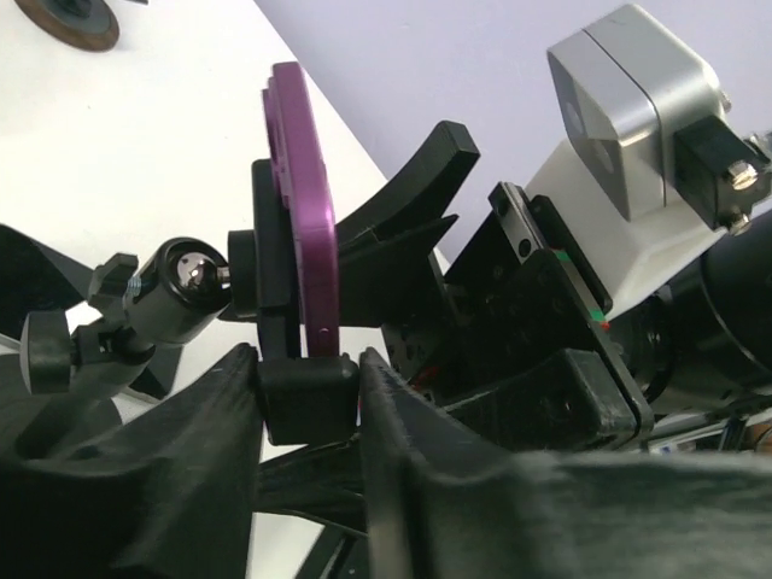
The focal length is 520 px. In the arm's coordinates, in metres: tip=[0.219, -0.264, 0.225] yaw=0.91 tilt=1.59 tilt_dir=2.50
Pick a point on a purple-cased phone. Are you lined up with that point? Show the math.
Purple-cased phone: at (296, 159)
Where the gripper would land if it went straight down: (48, 524)
Error right in the picture ≈ -0.039 m (as if seen from straight overhead; perspective puts the point's pixel right of the landing spot)
Error up in the picture ≈ 0.011 m
Picture right, in the arm's axes = (cos(yaw), sin(yaw)) = (cos(0.91), sin(0.91)) = (0.614, 0.790)
Picture up, in the arm's axes = (-sin(yaw), cos(yaw)) = (-0.790, 0.614)
Move = error right × picture right + error up × picture up = -0.039 × (0.614, 0.790) + 0.011 × (-0.790, 0.614) = (-0.033, -0.024) m
Target = tip + move = (0.219, -0.264) + (-0.033, -0.024) = (0.186, -0.288) m
Length of the move = √((-0.033)² + (-0.024)²) = 0.041 m
Lined up (within 0.02 m)? 0.041 ≥ 0.02, so no
